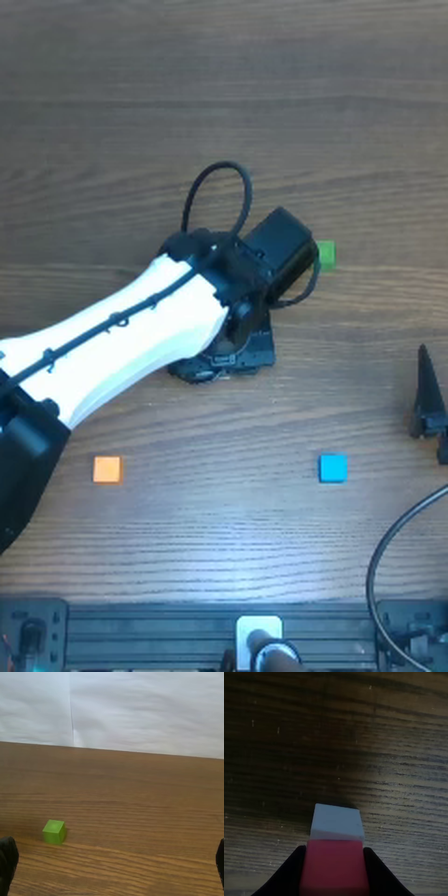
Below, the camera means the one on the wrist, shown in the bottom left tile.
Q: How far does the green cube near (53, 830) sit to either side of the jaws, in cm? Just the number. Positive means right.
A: -9.7
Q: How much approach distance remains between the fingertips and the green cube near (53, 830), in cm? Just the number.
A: 16.3
